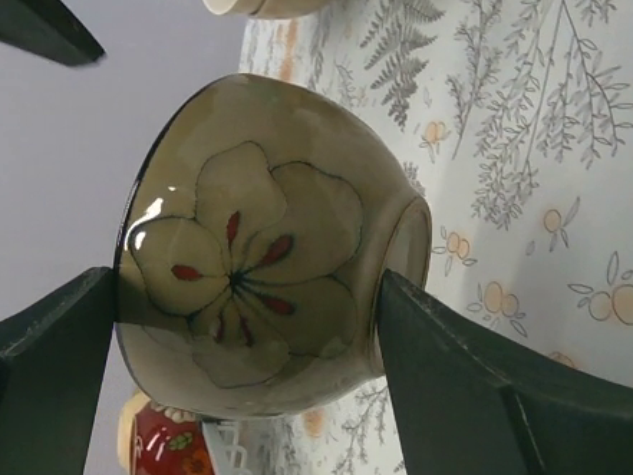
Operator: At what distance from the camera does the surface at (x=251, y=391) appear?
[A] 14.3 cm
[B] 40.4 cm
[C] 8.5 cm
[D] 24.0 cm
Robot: [A] 14.3 cm
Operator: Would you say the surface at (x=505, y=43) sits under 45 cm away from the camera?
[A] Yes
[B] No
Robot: [A] Yes
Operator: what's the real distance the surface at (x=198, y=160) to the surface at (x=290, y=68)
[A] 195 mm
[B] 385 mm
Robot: [B] 385 mm
